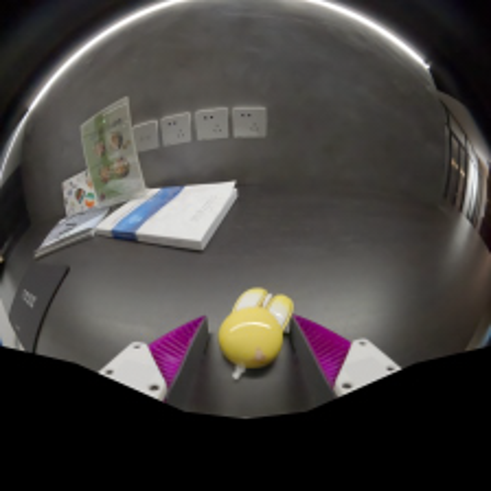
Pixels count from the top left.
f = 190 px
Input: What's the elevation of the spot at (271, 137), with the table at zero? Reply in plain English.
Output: Relative to the table, the height of the spot at (271, 137) is 5.8 inches.
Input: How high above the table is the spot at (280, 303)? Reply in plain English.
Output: The spot at (280, 303) is 1.3 inches above the table.
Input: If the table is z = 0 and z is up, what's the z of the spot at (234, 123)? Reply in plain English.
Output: The spot at (234, 123) is 7.4 inches above the table.
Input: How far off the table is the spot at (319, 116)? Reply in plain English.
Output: The spot at (319, 116) is 8.8 inches above the table.
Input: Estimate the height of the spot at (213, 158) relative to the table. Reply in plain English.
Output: Measured up from the table, the spot at (213, 158) is at 3.5 inches.
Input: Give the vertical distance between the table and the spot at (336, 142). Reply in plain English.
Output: Relative to the table, the height of the spot at (336, 142) is 5.8 inches.
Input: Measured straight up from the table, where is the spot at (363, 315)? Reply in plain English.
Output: The spot at (363, 315) is 0.0 inches above the table.
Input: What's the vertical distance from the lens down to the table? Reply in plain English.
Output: The camera is 7.4 inches above the table.
